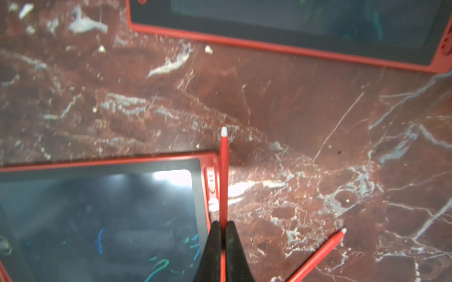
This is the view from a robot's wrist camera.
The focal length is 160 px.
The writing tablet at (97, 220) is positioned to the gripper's left.
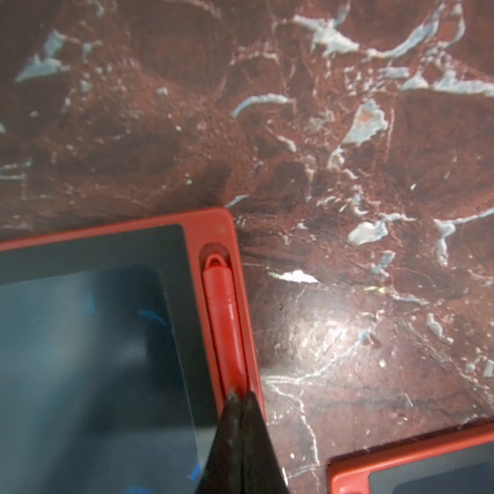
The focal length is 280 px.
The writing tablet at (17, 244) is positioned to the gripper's left.
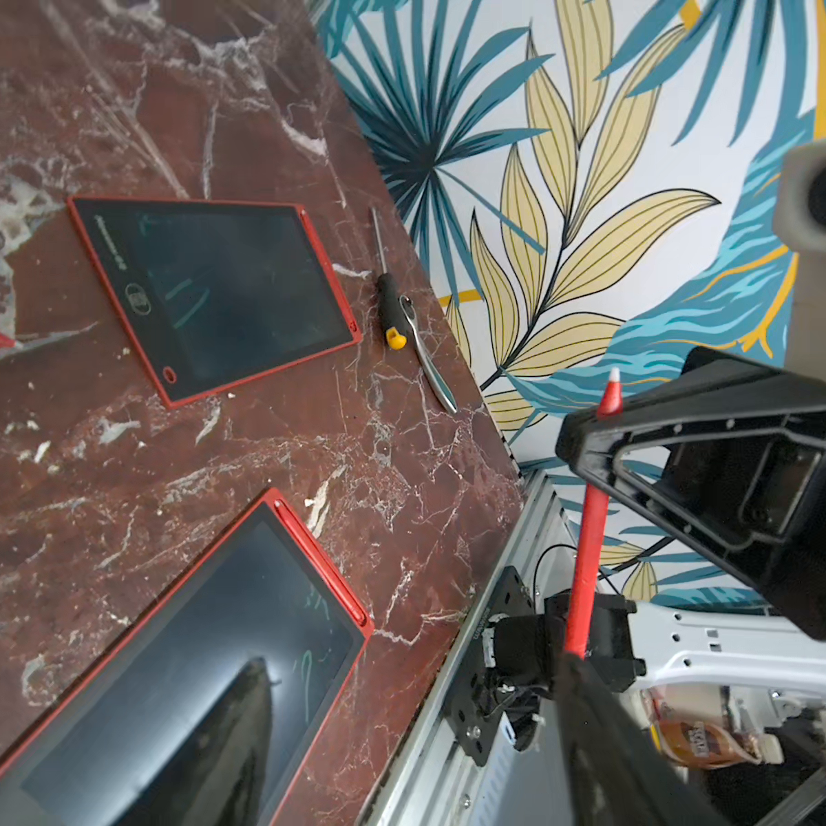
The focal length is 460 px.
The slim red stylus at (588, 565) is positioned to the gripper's right.
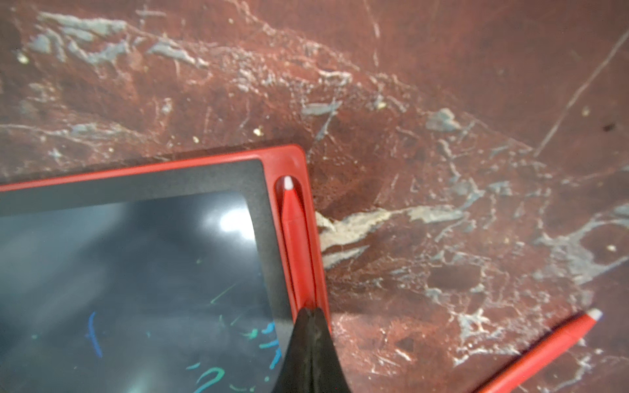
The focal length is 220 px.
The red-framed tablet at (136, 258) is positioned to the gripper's left.
